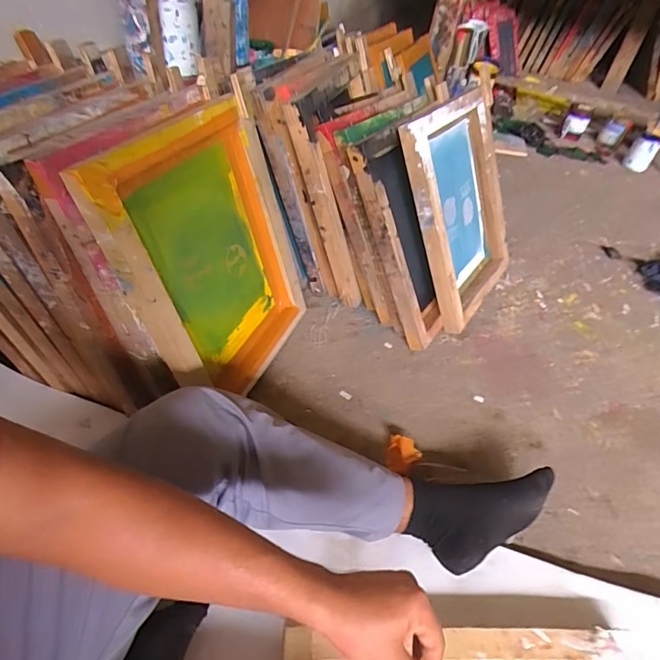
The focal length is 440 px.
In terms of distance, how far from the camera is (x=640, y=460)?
84.3 centimetres

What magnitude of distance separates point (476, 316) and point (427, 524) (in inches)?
21.99

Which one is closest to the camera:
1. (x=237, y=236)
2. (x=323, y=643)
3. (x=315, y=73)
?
(x=323, y=643)

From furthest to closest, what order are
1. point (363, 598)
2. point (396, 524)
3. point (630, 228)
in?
1. point (630, 228)
2. point (396, 524)
3. point (363, 598)

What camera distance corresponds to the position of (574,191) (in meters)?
1.61

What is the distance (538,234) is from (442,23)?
871mm

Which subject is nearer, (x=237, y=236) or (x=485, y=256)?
(x=237, y=236)

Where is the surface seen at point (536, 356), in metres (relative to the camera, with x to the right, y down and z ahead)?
(0.485, 0.061, 1.025)

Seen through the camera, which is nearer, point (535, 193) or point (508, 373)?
point (508, 373)

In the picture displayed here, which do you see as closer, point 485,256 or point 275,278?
point 275,278

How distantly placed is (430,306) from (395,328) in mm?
106

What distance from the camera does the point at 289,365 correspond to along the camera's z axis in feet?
3.02

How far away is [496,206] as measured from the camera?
115.1 centimetres

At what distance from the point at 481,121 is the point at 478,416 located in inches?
27.35

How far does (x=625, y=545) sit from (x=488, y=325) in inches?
20.30

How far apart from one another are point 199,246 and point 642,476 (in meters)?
0.91

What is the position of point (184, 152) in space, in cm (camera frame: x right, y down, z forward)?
(-21.7, -26.5, 65.2)

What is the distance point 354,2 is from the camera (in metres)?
2.19

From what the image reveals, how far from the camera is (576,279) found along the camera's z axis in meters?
1.23

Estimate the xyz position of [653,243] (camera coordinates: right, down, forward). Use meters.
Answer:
(1.025, -0.273, 1.385)

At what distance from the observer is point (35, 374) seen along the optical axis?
2.530 feet

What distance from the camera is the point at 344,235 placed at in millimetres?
950

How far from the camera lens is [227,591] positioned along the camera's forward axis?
384mm
